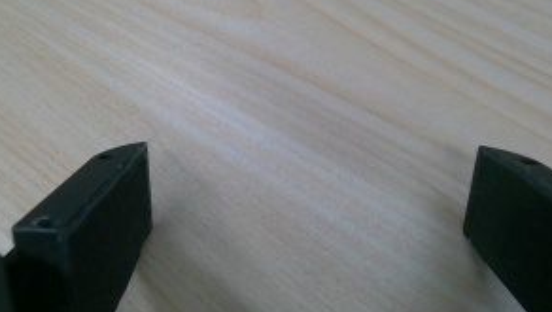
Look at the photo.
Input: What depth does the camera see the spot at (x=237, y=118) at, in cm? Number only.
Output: 11.9
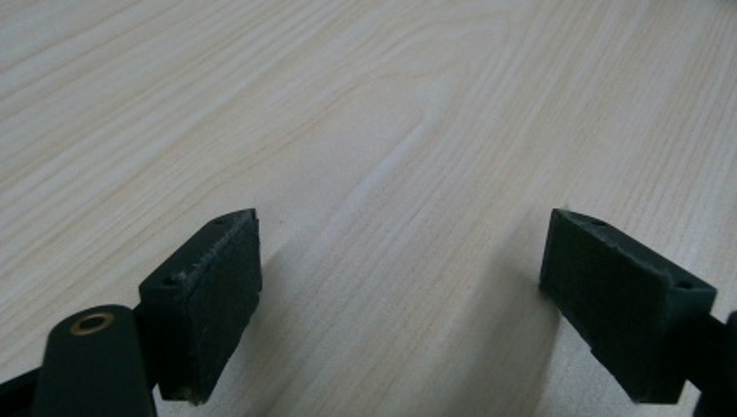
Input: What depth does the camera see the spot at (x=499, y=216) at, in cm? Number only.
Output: 11.4
